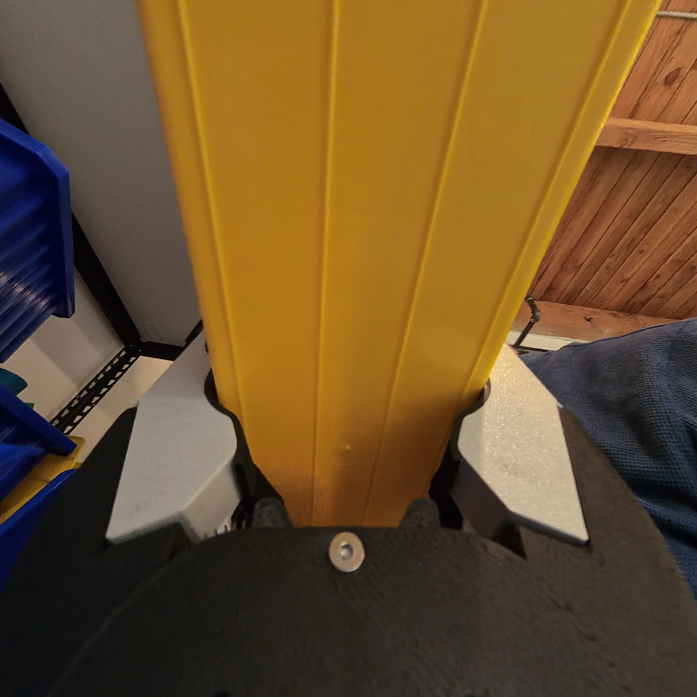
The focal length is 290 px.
* **the point at (80, 149)-the point at (682, 54) closer to camera:** the point at (80, 149)
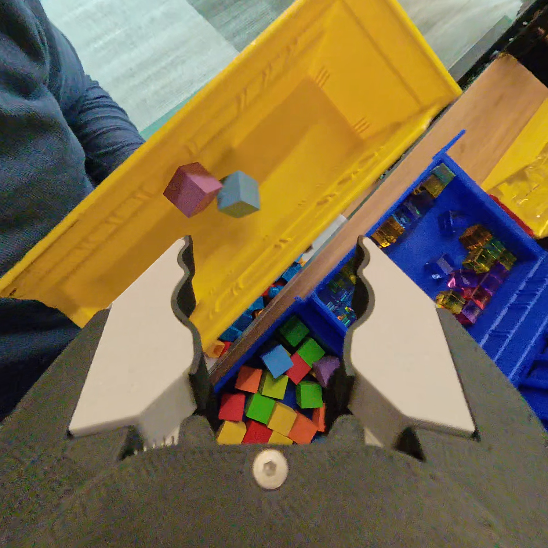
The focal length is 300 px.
* **the point at (442, 406)-the point at (330, 316) closer to camera:** the point at (442, 406)
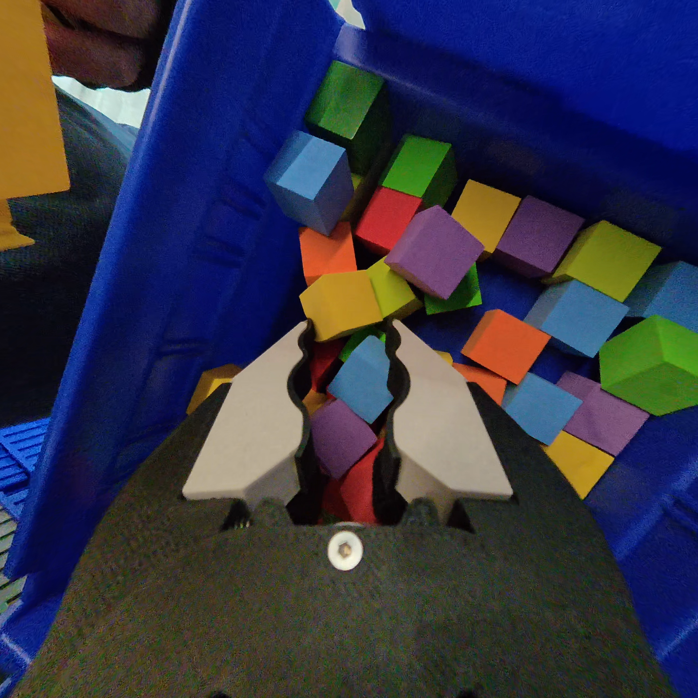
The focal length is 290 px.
* **the point at (331, 106)-the point at (456, 505) closer to camera:** the point at (456, 505)
